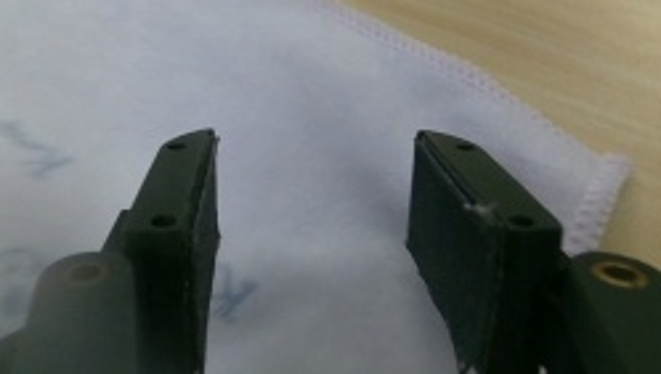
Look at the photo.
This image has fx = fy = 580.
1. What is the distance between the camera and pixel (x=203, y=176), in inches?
roughly 3.3 in
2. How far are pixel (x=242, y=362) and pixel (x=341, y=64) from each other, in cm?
roughly 6.9 cm
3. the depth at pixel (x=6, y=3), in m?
roughly 0.152 m
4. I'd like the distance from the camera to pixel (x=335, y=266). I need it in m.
roughly 0.100 m
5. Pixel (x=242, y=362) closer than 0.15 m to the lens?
yes
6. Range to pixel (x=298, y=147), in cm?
roughly 12.1 cm
